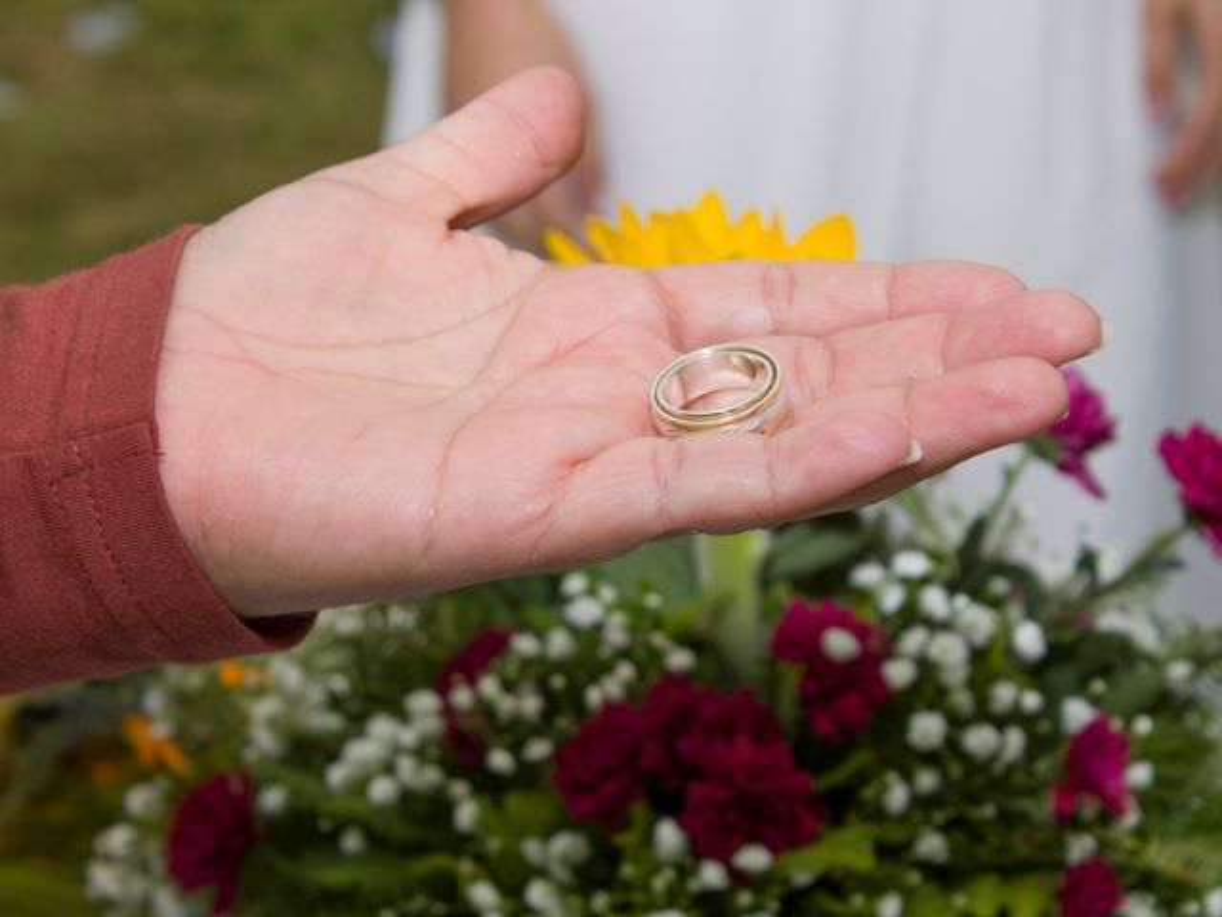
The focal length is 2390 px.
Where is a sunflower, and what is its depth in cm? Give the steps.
Pixel: (697, 237)
Edge pixels: (545, 241), (850, 234)
Size in pixels = √((850 - 545)² + (241 - 234)²) = 305 px
Real size ≈ 6.7 cm
Distance from the camera = focal length × real size / size in pixels = 2390 × 6.7 / 305 = 52.5 cm
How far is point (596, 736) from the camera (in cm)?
49.4
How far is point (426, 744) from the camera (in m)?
0.54
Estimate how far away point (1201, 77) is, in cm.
69.0
